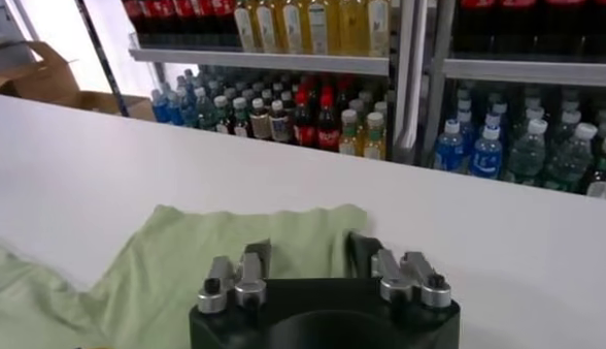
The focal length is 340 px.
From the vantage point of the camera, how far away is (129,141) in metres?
0.404

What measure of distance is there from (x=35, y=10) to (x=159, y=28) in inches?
79.37

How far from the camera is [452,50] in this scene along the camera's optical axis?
2.367 ft

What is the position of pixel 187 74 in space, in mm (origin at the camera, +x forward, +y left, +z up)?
(1315, 447, 383)

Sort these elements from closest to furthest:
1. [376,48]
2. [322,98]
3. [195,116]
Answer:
[376,48], [322,98], [195,116]

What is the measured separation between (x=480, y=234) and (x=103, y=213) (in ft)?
0.984

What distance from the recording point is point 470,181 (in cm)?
27.0

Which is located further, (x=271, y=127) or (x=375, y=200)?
(x=271, y=127)

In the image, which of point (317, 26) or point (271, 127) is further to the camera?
point (271, 127)

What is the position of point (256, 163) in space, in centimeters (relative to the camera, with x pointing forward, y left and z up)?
(33.0, 4.5, 1.0)

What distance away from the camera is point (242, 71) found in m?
1.210

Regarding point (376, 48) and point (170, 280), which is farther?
point (376, 48)

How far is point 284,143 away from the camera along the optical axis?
1.016 m

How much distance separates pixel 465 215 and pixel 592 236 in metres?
0.074

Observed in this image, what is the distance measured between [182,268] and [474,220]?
20.3cm

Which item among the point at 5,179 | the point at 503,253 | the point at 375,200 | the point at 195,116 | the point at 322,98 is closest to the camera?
the point at 503,253

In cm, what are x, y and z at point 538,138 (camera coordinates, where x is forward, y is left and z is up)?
(70.8, -49.4, 7.4)

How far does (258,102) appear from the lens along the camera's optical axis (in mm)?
1010

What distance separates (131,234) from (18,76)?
2594mm

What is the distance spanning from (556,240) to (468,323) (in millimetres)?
90

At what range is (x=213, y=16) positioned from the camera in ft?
3.061

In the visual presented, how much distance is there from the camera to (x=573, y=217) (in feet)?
0.745

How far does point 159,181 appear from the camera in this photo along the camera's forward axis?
32.6 cm
